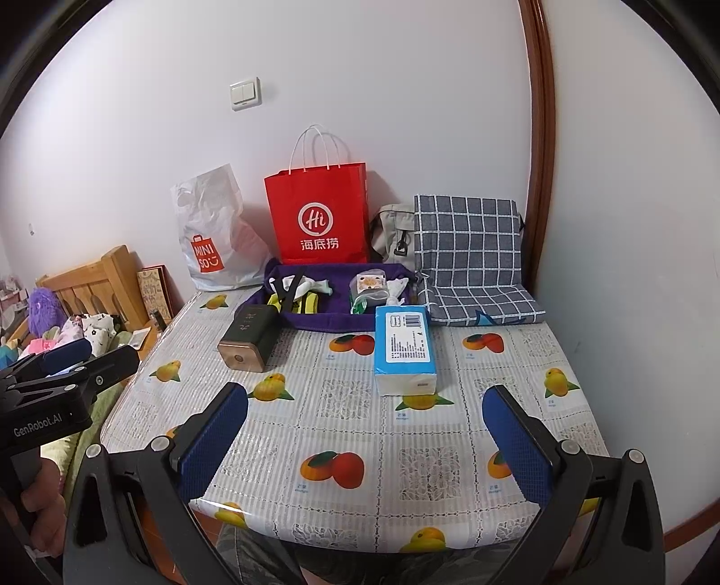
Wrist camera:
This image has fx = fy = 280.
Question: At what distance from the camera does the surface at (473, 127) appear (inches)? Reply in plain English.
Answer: The camera is separated from the surface at (473, 127) by 23.1 inches.

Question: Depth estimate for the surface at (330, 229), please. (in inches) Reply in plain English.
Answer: The depth of the surface at (330, 229) is 25.5 inches.

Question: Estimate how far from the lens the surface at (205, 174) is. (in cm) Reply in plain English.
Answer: The camera sees the surface at (205, 174) at a depth of 48.6 centimeters.

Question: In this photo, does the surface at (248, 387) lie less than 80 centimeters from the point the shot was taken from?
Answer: Yep

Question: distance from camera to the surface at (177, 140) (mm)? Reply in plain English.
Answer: The camera sees the surface at (177, 140) at a depth of 598 millimeters.

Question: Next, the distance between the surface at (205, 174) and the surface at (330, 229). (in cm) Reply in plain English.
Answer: The real-world distance between the surface at (205, 174) and the surface at (330, 229) is approximately 32.8 centimeters.

